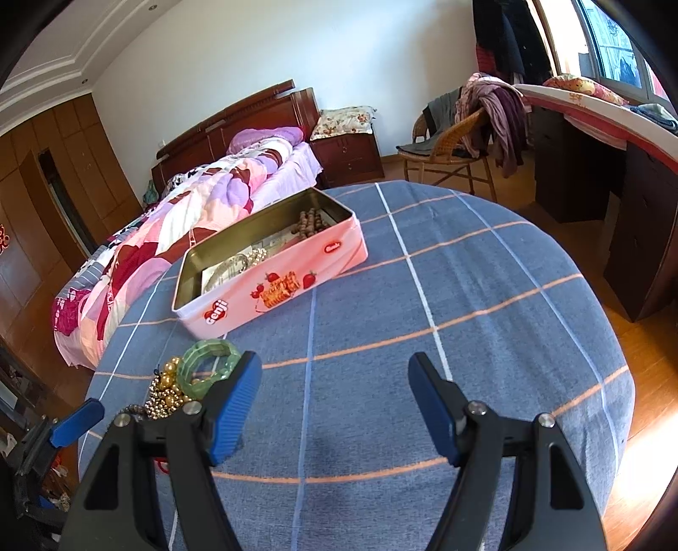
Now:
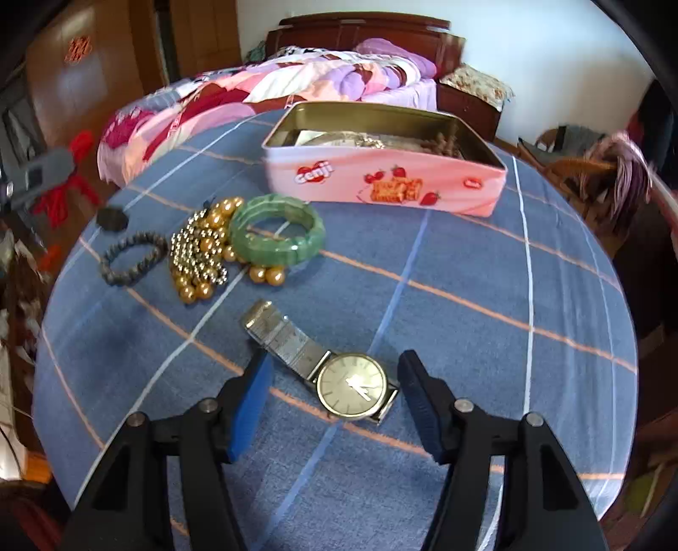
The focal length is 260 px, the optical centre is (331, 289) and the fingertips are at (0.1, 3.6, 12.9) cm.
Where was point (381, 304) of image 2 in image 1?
[300, 385]
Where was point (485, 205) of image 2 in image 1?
[356, 253]
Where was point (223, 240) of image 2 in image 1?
[179, 392]
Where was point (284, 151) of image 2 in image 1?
[188, 307]
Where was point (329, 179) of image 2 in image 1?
[229, 311]
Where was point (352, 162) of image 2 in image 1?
[236, 290]
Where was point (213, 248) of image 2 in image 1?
[175, 401]
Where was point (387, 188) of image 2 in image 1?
[272, 293]
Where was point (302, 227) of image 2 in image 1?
[228, 356]
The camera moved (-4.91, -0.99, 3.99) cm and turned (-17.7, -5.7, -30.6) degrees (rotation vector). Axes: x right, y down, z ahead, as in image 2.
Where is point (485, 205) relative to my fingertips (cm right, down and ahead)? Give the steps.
Same point in image 1: (356, 253)
Lens distortion: too large to triangulate
Estimated depth ≈ 18.0 cm
Right of the camera ≈ 12.8 cm
Down from the camera ≈ -6.9 cm
Offset = (right, down, depth) − fingertips = (12.8, -6.9, 18.0) − (0.1, 3.6, 12.9) = (12.7, -10.5, 5.1) cm
Is that point where the fingertips would close? no
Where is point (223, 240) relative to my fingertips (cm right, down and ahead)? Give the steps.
Same point in image 1: (179, 392)
Lens distortion: too large to triangulate
Estimated depth ≈ 15.4 cm
Right of the camera ≈ -6.8 cm
Down from the camera ≈ -3.1 cm
Offset = (right, down, depth) − fingertips = (-6.8, -3.1, 15.4) − (0.1, 3.6, 12.9) = (-6.9, -6.7, 2.5) cm
Is that point where the fingertips would close? no
